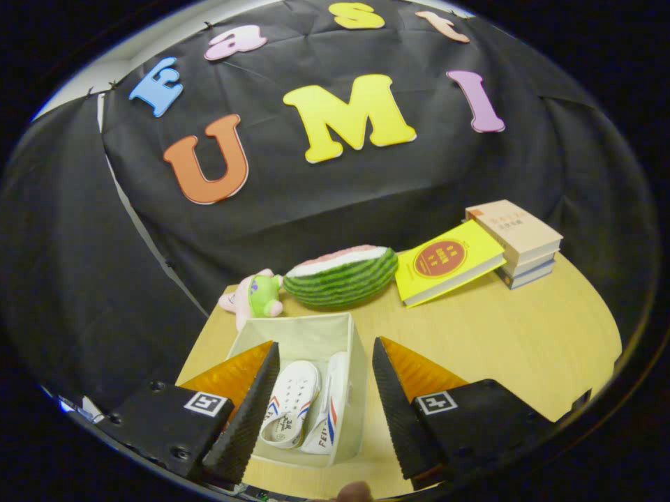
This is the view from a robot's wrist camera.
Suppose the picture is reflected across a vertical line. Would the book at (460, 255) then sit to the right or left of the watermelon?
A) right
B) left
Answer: B
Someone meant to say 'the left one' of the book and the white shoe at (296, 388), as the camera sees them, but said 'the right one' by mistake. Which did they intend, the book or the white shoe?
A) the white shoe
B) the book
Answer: A
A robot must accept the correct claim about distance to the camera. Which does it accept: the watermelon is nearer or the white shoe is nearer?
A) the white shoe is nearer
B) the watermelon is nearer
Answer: A
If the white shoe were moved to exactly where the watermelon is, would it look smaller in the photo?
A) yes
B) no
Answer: A
